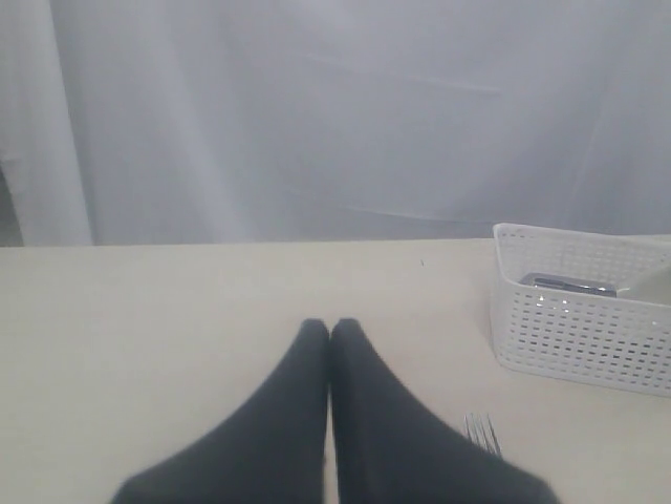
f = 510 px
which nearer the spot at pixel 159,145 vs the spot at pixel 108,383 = spot at pixel 108,383
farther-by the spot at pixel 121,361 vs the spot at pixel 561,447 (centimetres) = 7.1
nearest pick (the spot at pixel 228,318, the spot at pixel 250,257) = spot at pixel 228,318
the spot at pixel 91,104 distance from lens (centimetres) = 67.8
